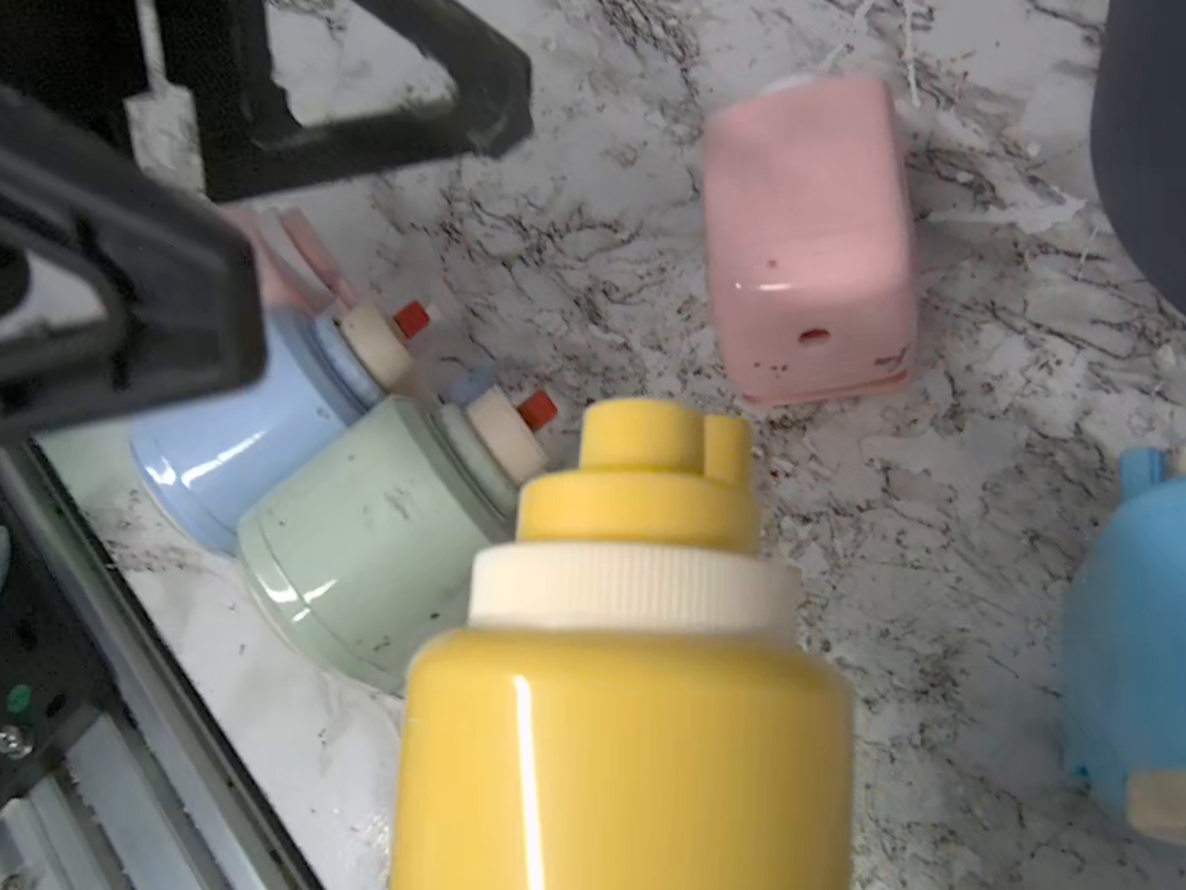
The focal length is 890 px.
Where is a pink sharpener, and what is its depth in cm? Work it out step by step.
Pixel: (805, 173)
Edges: (707, 252), (910, 230)
Size in pixels = sqrt((910 - 707)^2 + (252 - 230)^2) = 204 px
Actual size: about 5.2 cm
Depth = focal length * actual size / size in pixels = 890 * 5.2 / 204 = 22.7 cm
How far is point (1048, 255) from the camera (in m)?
0.293
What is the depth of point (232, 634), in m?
0.334
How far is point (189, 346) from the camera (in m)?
0.091
